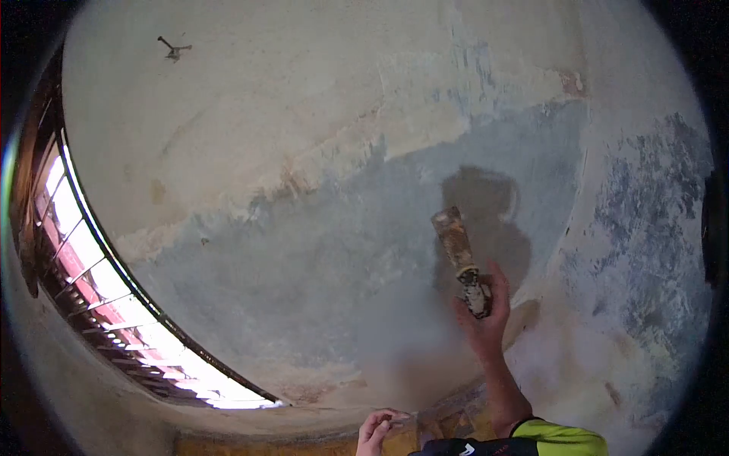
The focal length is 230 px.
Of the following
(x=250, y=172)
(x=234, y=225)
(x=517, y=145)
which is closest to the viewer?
(x=250, y=172)

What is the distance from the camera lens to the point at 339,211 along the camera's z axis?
29.4cm

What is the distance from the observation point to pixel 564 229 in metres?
0.47

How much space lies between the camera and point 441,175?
30.2 cm

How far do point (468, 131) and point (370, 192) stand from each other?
0.522 feet

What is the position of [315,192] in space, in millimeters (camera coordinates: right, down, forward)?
(-59, -44, 273)

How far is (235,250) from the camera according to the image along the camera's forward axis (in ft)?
0.93

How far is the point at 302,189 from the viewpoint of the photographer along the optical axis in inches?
10.47

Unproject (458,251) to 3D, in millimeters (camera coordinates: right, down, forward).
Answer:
(123, 28, 289)

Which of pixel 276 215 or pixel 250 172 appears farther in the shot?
pixel 276 215

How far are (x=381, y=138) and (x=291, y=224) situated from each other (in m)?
0.15

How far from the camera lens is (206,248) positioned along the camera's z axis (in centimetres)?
27.0

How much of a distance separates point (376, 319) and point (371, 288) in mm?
98

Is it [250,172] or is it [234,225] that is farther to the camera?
[234,225]

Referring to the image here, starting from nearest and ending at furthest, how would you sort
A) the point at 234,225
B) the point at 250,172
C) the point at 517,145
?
the point at 250,172 → the point at 234,225 → the point at 517,145

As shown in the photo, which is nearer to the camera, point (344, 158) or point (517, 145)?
point (344, 158)

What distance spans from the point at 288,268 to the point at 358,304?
5.98 inches

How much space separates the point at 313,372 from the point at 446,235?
51.2cm

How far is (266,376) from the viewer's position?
506mm

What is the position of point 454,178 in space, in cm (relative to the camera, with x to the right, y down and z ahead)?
(12.6, -7.2, 30.8)

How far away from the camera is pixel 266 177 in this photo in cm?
24.7

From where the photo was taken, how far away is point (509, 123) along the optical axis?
276mm

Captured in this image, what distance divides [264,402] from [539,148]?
3.850 ft
